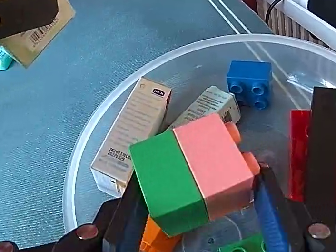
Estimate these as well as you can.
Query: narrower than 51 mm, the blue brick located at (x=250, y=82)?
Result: yep
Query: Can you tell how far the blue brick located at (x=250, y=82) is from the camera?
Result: about 211 mm
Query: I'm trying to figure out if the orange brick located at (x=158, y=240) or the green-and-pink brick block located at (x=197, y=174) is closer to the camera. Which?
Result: the green-and-pink brick block
